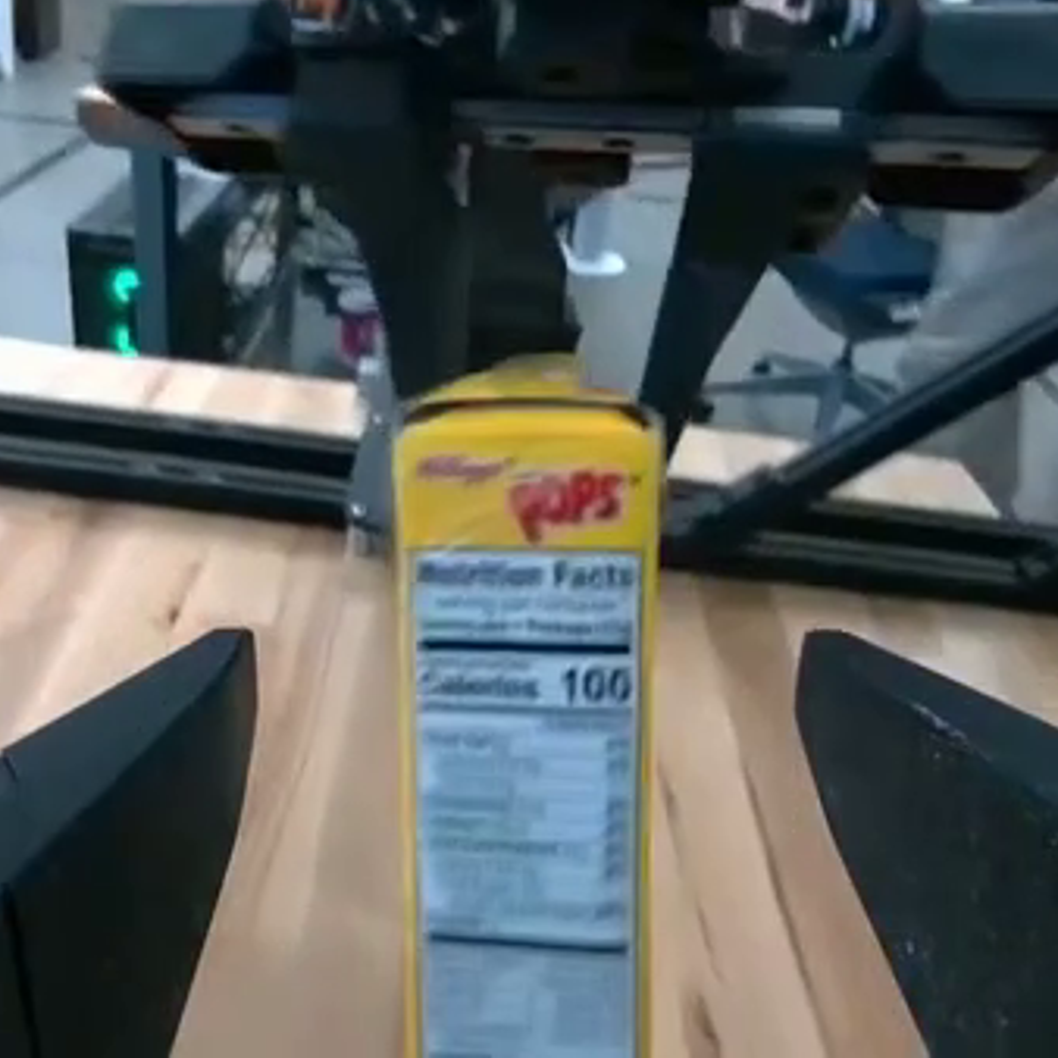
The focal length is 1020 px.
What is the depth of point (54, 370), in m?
0.68
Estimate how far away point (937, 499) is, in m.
0.67
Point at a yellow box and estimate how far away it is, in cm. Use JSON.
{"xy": [527, 452], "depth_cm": 15.7}
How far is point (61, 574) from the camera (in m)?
0.51
